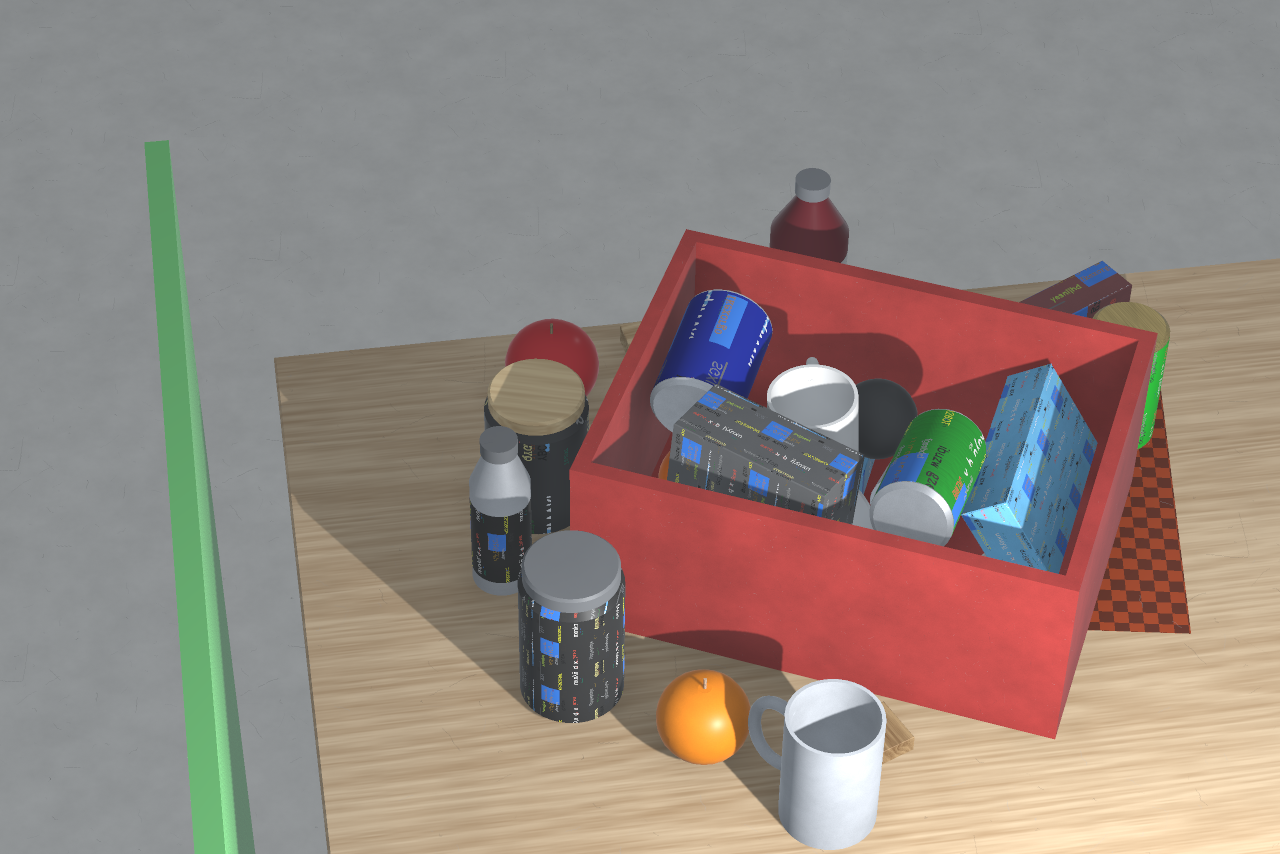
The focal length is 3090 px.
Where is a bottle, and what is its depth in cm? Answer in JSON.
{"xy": [499, 512], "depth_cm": 244.9}
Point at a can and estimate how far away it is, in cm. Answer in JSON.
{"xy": [929, 477], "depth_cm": 234.8}
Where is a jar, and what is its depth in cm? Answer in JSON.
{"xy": [542, 430], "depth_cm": 248.0}
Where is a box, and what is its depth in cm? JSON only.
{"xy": [1031, 473], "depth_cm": 244.4}
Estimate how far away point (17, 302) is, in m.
3.895
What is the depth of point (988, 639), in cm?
236.1
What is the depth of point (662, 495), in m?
2.367
